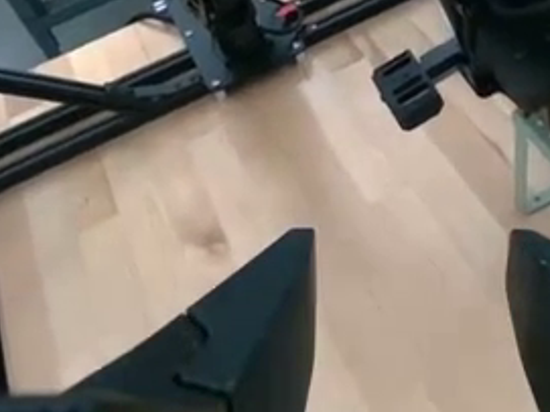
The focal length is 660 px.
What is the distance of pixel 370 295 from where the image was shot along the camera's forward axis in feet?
1.998

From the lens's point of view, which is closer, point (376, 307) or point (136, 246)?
point (376, 307)

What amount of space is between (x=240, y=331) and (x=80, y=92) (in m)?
0.719

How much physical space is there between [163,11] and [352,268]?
18.58 inches

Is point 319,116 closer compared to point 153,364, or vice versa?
point 153,364

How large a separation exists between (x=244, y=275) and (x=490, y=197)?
585 mm

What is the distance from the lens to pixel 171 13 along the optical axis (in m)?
0.879

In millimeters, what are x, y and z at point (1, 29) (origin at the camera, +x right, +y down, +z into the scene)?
(-923, -606, 2326)

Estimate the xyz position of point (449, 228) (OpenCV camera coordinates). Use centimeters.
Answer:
(16.9, 2.1, 62.5)

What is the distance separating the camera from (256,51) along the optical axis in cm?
78.9

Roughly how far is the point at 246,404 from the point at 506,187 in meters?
0.615

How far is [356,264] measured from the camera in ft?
2.067

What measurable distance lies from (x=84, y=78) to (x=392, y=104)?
0.575 metres

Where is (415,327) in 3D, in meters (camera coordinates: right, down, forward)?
(0.125, 0.106, 0.581)

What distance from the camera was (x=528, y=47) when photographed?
363 millimetres

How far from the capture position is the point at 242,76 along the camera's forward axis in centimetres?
79.2

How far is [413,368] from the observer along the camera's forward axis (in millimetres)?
563

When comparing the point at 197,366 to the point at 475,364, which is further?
the point at 475,364

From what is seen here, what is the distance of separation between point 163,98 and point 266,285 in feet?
2.408

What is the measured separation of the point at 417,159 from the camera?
0.678 m

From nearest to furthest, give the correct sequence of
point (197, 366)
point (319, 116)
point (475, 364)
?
point (197, 366), point (475, 364), point (319, 116)

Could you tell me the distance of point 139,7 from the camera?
213.9cm

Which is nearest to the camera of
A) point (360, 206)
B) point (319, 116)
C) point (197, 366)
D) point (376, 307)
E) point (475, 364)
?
point (197, 366)
